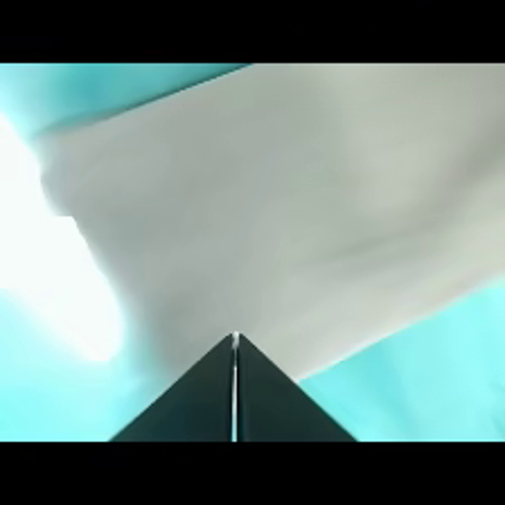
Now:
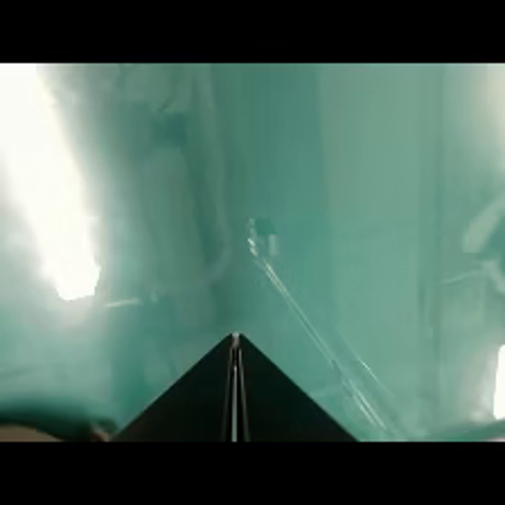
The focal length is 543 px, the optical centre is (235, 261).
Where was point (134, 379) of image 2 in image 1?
out of view
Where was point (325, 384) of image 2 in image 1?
out of view
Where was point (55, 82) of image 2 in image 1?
out of view
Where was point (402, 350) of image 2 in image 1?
out of view
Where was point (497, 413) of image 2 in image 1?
out of view
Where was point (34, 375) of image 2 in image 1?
out of view
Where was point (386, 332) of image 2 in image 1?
out of view
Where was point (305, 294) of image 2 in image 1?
out of view
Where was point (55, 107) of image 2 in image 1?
out of view
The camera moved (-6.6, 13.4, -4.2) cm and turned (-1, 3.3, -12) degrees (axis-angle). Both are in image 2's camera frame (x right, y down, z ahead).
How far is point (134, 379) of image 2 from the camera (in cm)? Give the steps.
Match in image 1: out of view, so can't triangulate
Estimated depth ≈ 39.8 cm
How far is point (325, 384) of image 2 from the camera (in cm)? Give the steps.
Match in image 1: out of view, so can't triangulate
Estimated depth ≈ 43.8 cm
